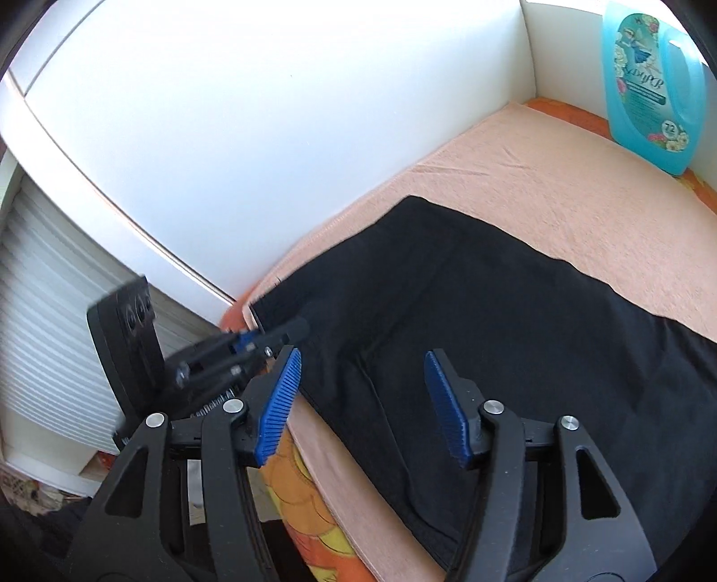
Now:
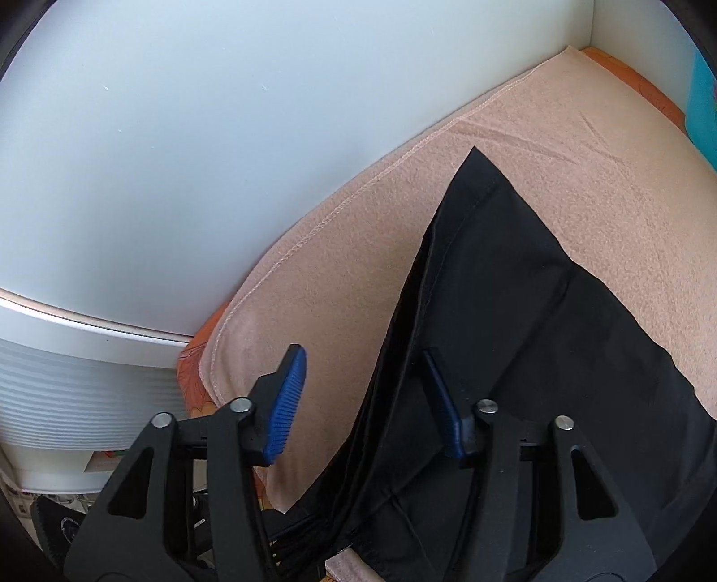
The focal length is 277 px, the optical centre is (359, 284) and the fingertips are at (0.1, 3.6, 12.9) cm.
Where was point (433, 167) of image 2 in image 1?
[399, 191]
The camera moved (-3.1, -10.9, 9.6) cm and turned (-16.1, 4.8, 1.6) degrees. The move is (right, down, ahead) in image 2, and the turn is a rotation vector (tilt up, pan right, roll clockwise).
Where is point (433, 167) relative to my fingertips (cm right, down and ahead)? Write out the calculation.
Same point in image 1: (399, 191)
Lens distortion: small
Corrected for the turn = (399, 191) rotated by (16.1, -4.8, -1.6) degrees = (375, 93)
Shift in y = 93 - 167 = -74 px
Pixels from centre = 93 - 284 = -191 px
Depth = (focal length * move down - pixels from centre * move ahead) / shift = (277 * (-10.9) - (-191) * 9.6) / (-74) = (-3019.3 - (-1833.6)) / (-74) = -1185.7 / (-74) = 16.0 cm
Right of the camera: about 4.7 cm
Down from the camera: about -7.4 cm
From the fingertips = (right, down, depth) - fingertips = (4.7, -7.4, 16.0) - (0.1, 3.6, 12.9) = (4.6, -11.0, 3.1) cm
Between the fingers? no
